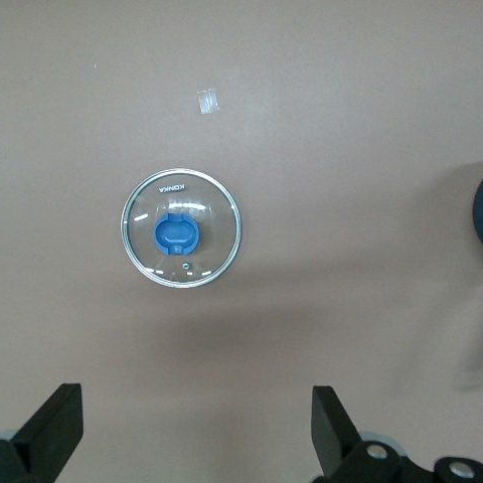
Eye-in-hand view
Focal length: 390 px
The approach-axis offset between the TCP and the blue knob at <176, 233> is 35.6 centimetres.
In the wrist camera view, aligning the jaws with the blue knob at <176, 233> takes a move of 5.2 centimetres left and 4.7 centimetres up.
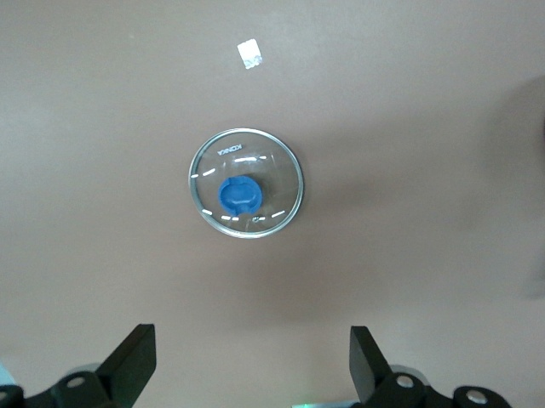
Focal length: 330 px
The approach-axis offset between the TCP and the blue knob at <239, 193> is 29.1 centimetres.
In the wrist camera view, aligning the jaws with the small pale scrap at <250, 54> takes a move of 2.2 centimetres left and 23.8 centimetres up.
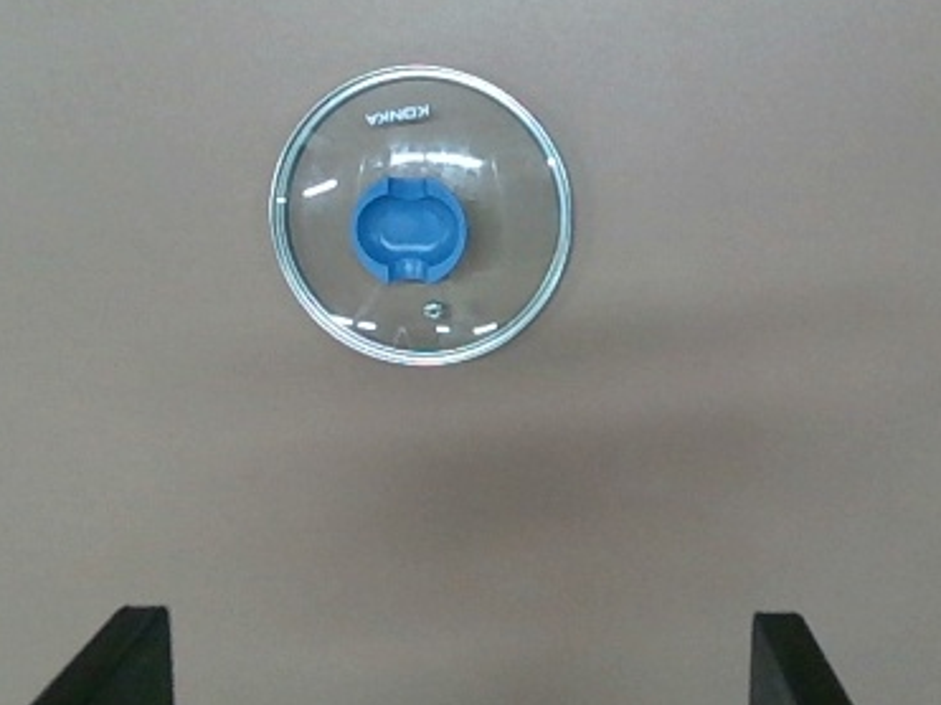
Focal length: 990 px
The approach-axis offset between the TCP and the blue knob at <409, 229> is 35.6 centimetres.
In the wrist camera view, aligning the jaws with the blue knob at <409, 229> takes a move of 5.2 centimetres left and 4.7 centimetres up.
